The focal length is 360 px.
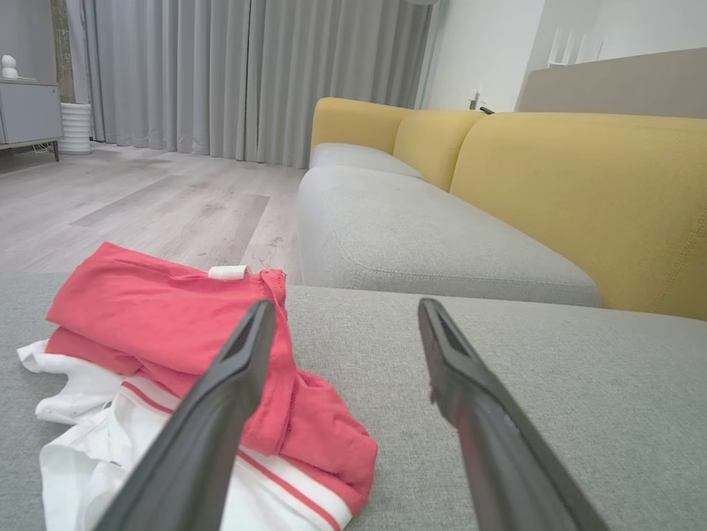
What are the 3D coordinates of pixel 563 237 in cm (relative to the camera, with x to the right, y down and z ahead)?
(52.7, -7.0, 91.1)

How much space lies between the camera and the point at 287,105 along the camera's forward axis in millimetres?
3353

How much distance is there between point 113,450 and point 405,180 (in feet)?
4.344

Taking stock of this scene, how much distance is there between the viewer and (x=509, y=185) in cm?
119.9

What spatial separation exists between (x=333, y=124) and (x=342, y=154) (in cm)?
78.0

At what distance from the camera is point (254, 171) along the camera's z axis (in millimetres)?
3027

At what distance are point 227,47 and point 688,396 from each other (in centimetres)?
371.1

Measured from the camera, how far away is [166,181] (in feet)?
7.362

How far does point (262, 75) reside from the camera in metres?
3.233

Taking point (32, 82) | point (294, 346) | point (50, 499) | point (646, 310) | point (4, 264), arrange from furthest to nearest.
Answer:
1. point (32, 82)
2. point (4, 264)
3. point (646, 310)
4. point (294, 346)
5. point (50, 499)

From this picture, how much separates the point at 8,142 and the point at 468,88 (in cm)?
267.8

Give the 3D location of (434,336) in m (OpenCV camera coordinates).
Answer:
(0.020, 0.018, 0.089)

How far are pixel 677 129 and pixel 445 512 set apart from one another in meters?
0.880

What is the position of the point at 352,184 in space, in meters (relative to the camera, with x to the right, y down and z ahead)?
(-0.003, -0.251, 1.131)

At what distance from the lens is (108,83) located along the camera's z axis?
3.076 m

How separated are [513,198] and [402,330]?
973mm

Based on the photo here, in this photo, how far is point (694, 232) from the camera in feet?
2.071

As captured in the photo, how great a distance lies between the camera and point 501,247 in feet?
2.446

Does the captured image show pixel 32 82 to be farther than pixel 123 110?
No

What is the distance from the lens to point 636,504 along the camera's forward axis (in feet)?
0.668

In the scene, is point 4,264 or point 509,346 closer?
point 509,346

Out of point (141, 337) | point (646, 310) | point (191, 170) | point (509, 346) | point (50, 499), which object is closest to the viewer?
point (50, 499)

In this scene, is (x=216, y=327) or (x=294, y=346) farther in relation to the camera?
(x=294, y=346)
